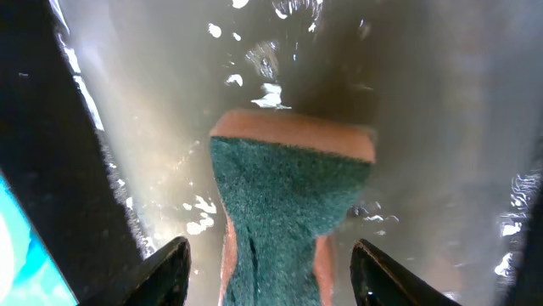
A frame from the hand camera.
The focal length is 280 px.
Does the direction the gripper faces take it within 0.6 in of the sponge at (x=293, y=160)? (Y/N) N
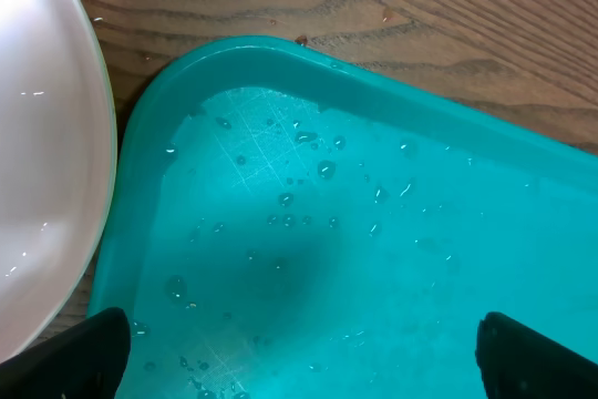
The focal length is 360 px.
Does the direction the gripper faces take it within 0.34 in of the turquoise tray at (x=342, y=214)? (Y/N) N
